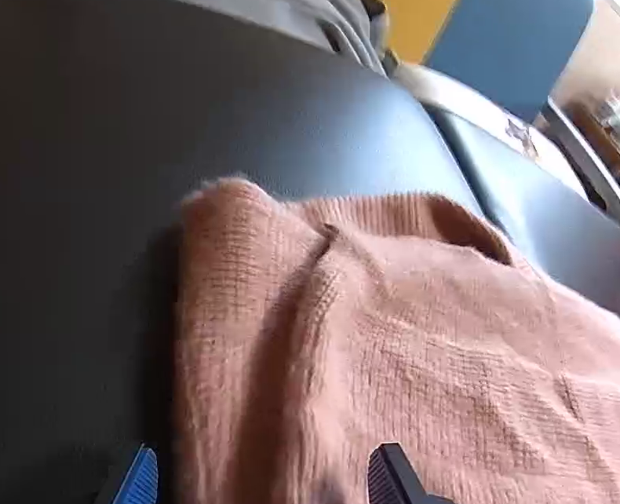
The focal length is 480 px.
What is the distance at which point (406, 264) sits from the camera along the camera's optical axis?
20.3 cm

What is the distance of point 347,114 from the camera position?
0.34 meters

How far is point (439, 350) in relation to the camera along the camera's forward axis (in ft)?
0.59

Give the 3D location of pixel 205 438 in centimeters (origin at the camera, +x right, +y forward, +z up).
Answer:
(-2.8, 12.1, -5.0)

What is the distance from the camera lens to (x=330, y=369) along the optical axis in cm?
14.3

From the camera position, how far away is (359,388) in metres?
0.15

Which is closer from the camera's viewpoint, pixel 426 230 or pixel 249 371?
pixel 249 371

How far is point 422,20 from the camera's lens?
0.89m

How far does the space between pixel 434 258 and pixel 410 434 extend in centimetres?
9.0

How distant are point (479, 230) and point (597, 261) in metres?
0.27

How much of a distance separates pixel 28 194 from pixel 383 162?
0.730ft

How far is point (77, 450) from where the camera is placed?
12.3 centimetres

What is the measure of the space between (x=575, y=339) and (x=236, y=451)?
0.20 m

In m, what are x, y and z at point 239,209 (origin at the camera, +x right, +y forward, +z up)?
(-0.026, 0.177, 0.016)

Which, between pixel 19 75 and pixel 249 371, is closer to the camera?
pixel 249 371

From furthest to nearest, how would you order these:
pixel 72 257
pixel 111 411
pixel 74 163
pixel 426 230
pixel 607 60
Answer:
pixel 607 60 > pixel 426 230 > pixel 74 163 > pixel 72 257 > pixel 111 411

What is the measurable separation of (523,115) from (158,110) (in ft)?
3.41

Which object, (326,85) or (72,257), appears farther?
(326,85)

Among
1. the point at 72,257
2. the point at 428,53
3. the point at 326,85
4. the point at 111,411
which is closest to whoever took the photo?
the point at 111,411

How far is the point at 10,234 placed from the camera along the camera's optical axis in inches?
6.32

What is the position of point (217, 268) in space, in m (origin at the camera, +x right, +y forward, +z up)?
(-0.031, 0.159, -0.005)

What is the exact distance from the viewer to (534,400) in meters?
0.18

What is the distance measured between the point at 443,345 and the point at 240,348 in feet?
0.27
